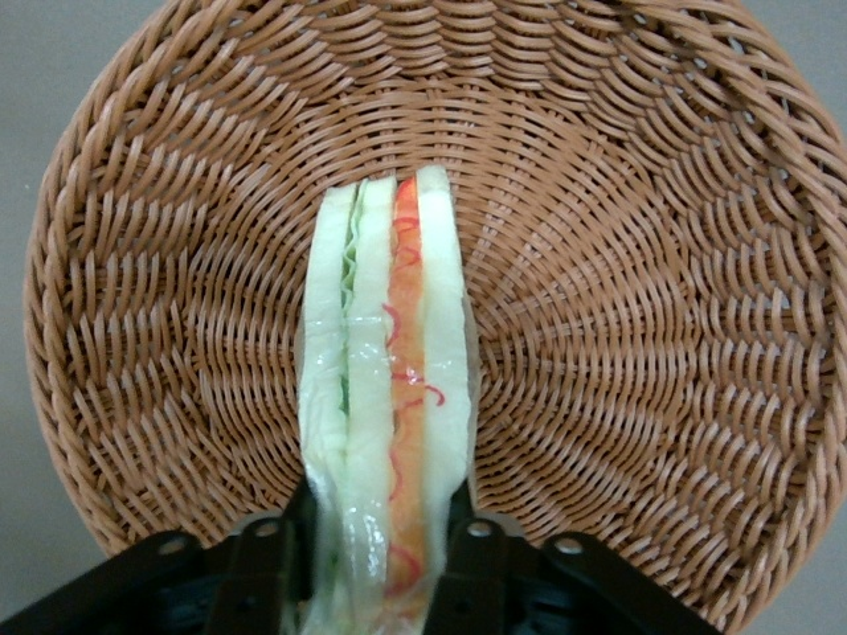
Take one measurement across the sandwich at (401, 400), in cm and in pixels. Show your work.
Physical span ≈ 4.7 cm
Edge pixels: (298, 400), (471, 400)
Span in pixels = 471 - 298 = 173 px
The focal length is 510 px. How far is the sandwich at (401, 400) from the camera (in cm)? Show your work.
Depth = focal length · physical span / span in pixels = 510 · 4.7 / 173 = 13.9 cm
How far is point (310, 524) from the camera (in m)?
0.130
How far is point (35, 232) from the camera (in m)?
0.177
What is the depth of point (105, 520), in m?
0.196
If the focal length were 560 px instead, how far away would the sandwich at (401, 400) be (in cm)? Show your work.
Depth = focal length · physical span / span in pixels = 560 · 4.7 / 173 = 15.2 cm
